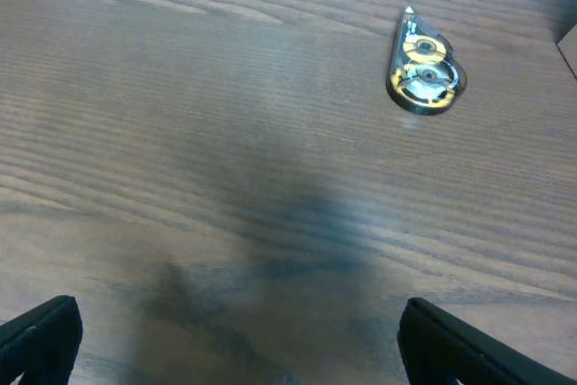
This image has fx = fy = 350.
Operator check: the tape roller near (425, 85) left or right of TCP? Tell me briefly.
Hmm, right.
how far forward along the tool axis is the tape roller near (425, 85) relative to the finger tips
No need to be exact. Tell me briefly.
The tape roller near (425, 85): 16 centimetres.
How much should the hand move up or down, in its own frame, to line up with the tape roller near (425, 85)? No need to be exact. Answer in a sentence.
The gripper should go 4 centimetres up.
